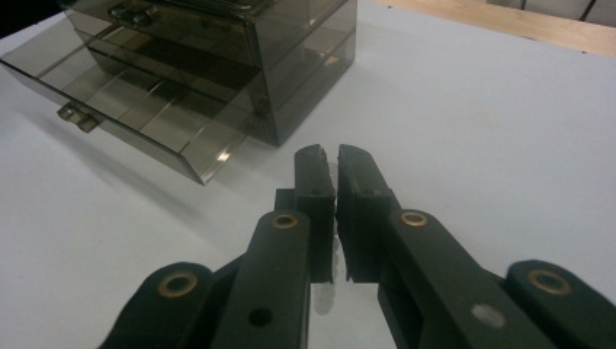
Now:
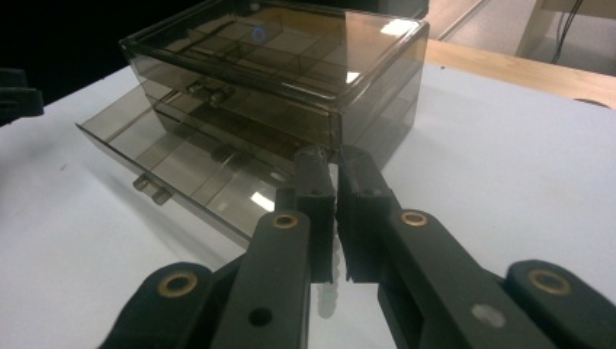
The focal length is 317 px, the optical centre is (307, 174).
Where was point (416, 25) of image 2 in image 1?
out of view
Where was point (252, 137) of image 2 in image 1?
[183, 64]
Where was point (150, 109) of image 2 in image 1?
[82, 47]
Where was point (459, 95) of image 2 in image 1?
[404, 32]
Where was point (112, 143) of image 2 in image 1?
[42, 78]
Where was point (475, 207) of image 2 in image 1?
[407, 131]
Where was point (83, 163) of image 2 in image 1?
[14, 107]
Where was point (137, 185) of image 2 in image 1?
[62, 114]
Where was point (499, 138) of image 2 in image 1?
[436, 70]
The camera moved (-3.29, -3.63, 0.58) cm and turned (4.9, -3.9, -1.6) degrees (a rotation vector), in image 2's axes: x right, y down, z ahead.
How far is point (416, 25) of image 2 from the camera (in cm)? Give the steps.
In image 1: out of view, so can't triangulate
Depth ≈ 23.7 cm
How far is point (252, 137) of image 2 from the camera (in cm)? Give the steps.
In image 1: (183, 64)
Lens distortion: small
Corrected for the turn = (183, 64) rotated by (-4.9, 3.9, 1.6) degrees = (213, 93)
Disparity in y = 93 - 137 = -44 px
Pixels from centre = 93 - 174 = -81 px
Depth = (focal length × move down - pixels from centre × move ahead) / disparity = (317 × (-3.63) - (-81) × 0.58) / (-44) = (-1150.71 - (-46.98)) / (-44) = -1103.73 / (-44) = 25.1 cm
